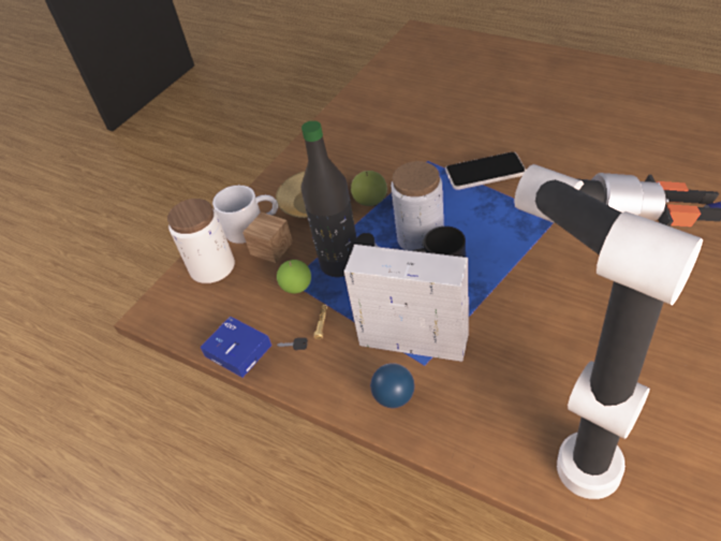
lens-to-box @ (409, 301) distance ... 988 millimetres
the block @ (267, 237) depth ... 1232 millimetres
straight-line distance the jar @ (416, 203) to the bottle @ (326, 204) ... 156 millimetres
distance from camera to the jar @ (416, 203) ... 1137 millimetres
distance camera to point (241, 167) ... 2571 millimetres
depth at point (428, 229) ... 1185 millimetres
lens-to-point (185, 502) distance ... 1689 millimetres
